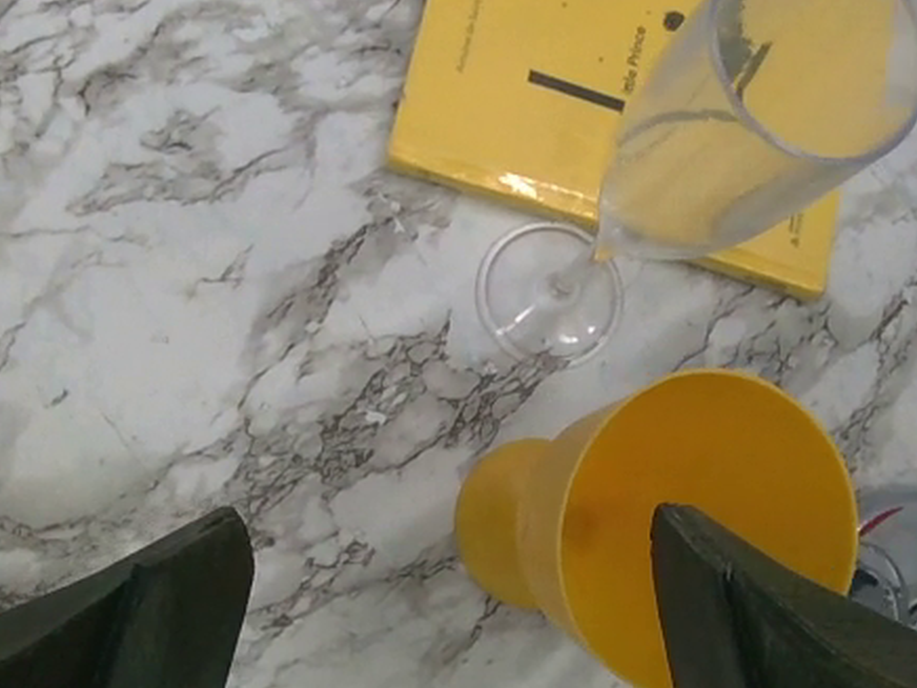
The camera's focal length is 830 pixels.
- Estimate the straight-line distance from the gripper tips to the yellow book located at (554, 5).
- 317 mm.
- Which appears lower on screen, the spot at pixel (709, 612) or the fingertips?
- The spot at pixel (709, 612).
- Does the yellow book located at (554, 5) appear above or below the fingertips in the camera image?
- Above.
